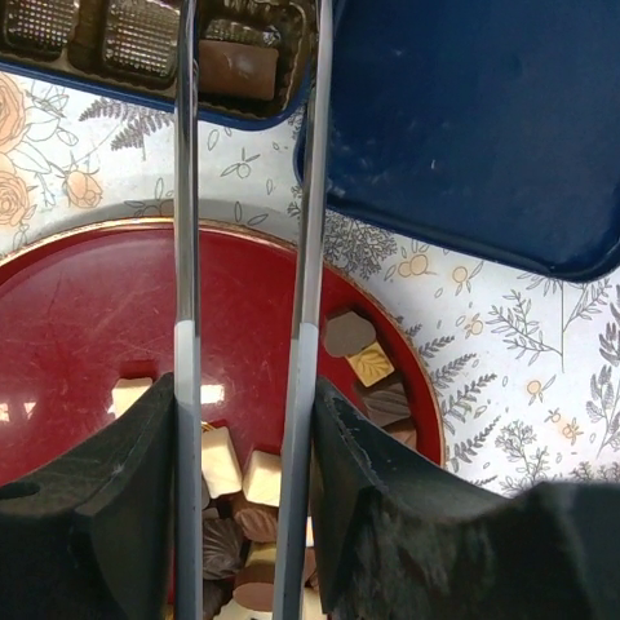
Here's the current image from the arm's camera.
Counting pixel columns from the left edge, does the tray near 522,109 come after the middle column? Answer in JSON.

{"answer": "yes"}

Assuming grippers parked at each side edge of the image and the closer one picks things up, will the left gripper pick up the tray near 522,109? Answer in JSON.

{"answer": "no"}

